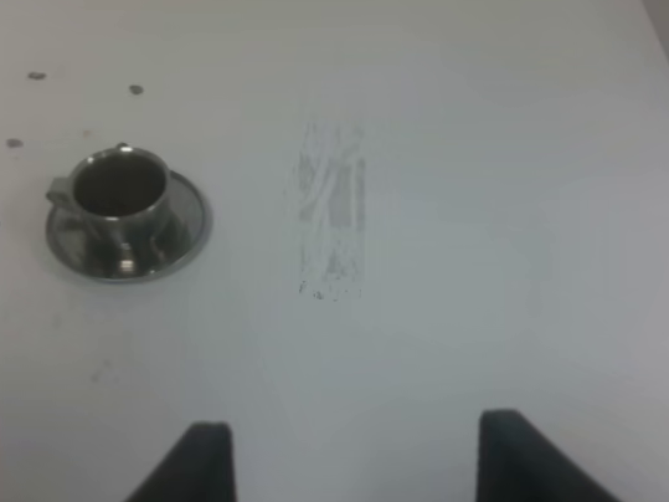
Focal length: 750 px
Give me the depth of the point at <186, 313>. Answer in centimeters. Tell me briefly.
The point at <186, 313> appears at a camera distance of 44 centimeters.
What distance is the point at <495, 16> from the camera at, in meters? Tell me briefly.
Measured from the camera, the point at <495, 16> is 0.65 meters away.
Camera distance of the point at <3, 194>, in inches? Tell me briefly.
From where the picture was taken, the point at <3, 194> is about 19 inches away.
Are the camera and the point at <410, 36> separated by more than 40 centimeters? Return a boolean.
true
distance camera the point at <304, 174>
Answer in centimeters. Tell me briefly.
The point at <304, 174> has a depth from the camera of 52 centimeters.
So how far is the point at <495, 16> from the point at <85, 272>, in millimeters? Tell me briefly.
Measured in 3D, the distance from the point at <495, 16> to the point at <85, 272> is 409 millimeters.
